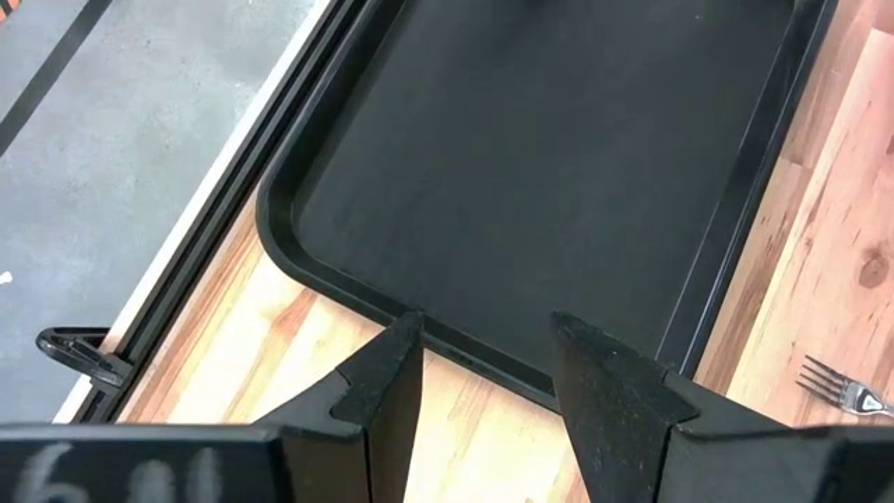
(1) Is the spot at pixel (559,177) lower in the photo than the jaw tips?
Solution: No.
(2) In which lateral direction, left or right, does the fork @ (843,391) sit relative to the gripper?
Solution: It's right for the fork @ (843,391).
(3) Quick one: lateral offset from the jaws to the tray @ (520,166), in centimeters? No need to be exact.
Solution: 5cm right, more or less.
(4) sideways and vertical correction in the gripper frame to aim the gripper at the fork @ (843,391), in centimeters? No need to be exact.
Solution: Move 28cm right and 15cm down.
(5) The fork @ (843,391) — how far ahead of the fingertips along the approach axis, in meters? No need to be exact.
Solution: That'd be 0.18m.
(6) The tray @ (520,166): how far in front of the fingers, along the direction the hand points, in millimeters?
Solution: 281mm more.
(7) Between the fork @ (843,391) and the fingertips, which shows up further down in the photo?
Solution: The fork @ (843,391) is further down in the photo.
